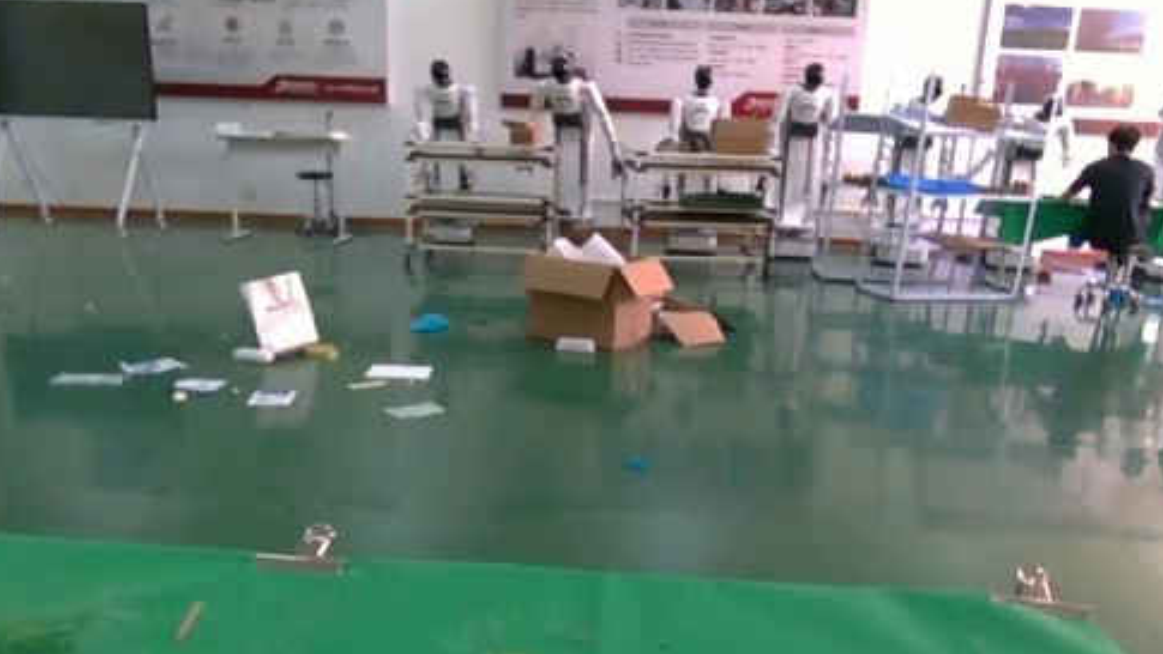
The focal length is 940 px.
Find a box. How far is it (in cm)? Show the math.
Position in the image: (579, 300)
Endpoints: (529, 299), (654, 305)
Size in the image = √((654 - 529)² + (305 - 299)²) = 125 px
True size ≈ 58.5 cm
Depth = focal length × true size / size in the image = 940 × 58.5 / 125 = 439.9 cm
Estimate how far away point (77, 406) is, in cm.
345.2
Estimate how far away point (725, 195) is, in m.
6.754
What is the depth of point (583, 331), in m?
4.317
